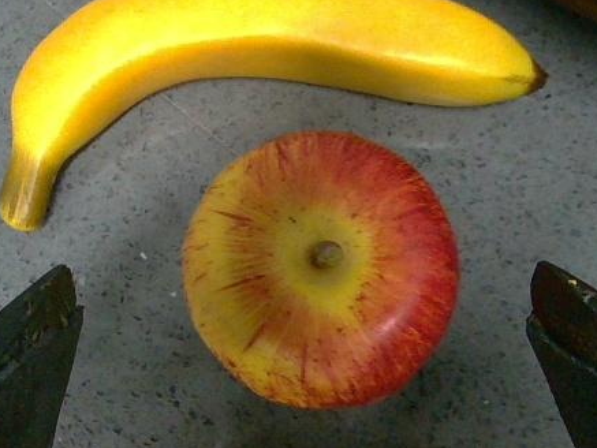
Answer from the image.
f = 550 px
I need the actual distance from the apple seen at [320, 257] to the banana seen at [314, 26], not the on-screen one. (in cm) Use a full sentence. distance from the apple seen at [320, 257] to the banana seen at [314, 26] is roughly 8.9cm
is the apple over 3cm wide
Answer yes or no. Yes.
